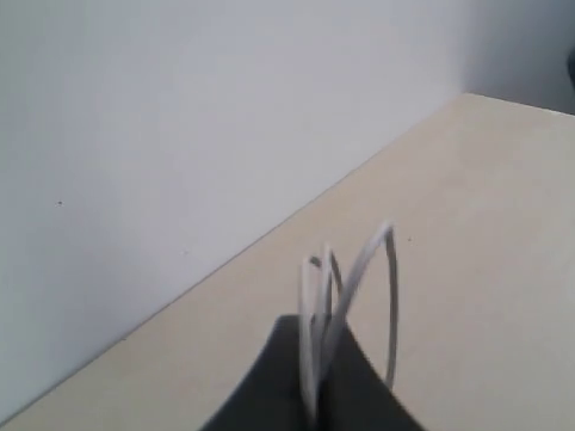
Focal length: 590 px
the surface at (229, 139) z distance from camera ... 61.2 centimeters
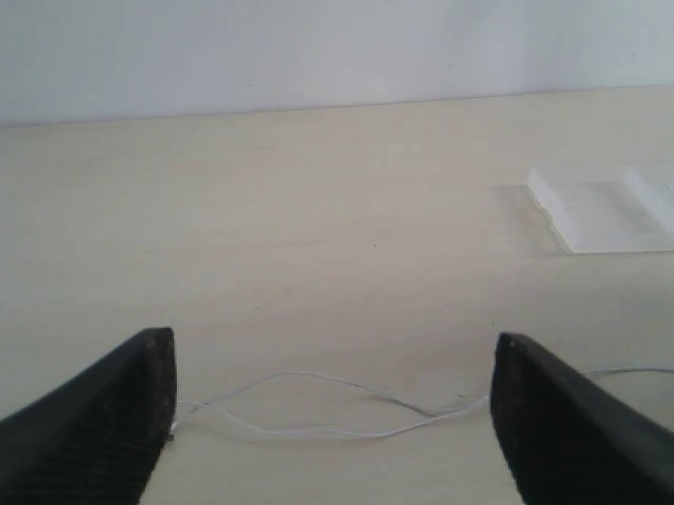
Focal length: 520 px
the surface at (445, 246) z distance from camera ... 42.9 centimeters
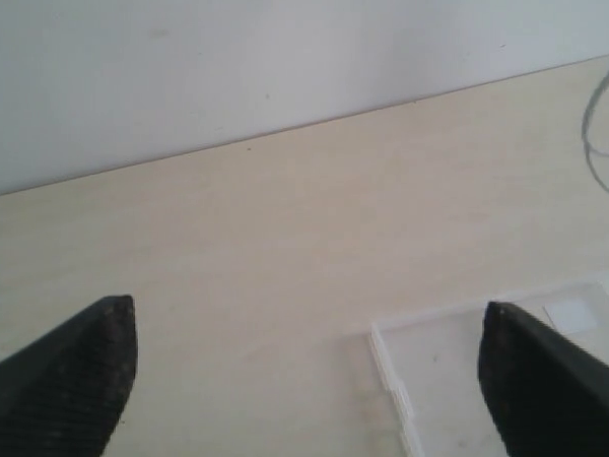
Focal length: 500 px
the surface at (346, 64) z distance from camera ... 45.9 centimeters
